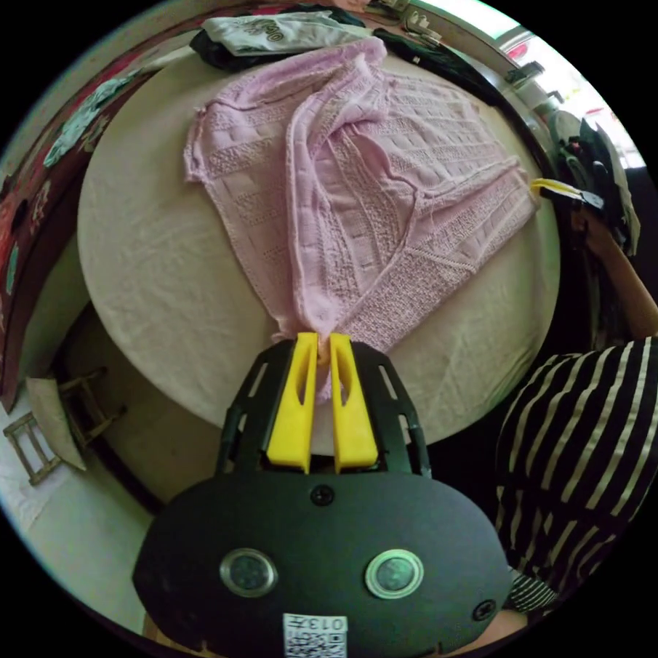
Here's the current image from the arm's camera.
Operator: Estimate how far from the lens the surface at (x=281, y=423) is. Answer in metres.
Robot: The depth is 0.070 m.
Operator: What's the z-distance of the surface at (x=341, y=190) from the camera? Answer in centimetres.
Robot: The surface at (x=341, y=190) sits about 17.3 cm away.
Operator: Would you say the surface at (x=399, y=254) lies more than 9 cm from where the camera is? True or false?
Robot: True.
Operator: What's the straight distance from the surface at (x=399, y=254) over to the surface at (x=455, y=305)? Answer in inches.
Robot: 3.9 in
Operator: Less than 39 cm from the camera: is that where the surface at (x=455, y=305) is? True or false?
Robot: True.
